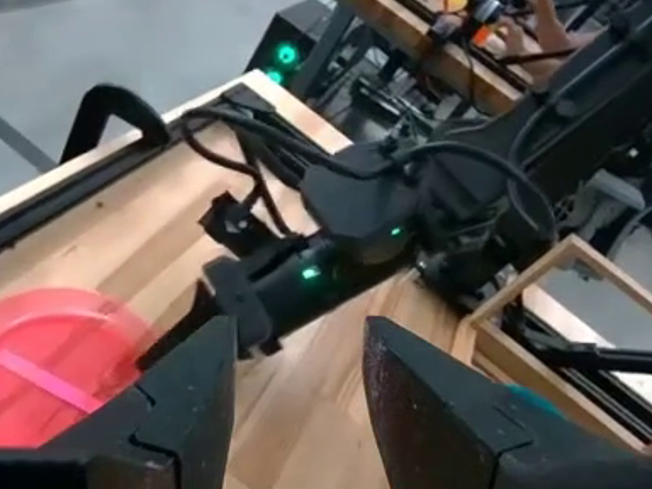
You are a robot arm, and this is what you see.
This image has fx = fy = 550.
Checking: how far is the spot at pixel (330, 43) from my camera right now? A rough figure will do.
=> 179 cm
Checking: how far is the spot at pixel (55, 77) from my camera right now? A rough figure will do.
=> 194 cm
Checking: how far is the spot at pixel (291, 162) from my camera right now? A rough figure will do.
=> 70 cm
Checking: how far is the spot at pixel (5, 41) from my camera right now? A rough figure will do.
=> 192 cm
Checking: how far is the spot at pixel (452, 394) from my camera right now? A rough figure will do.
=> 7 cm
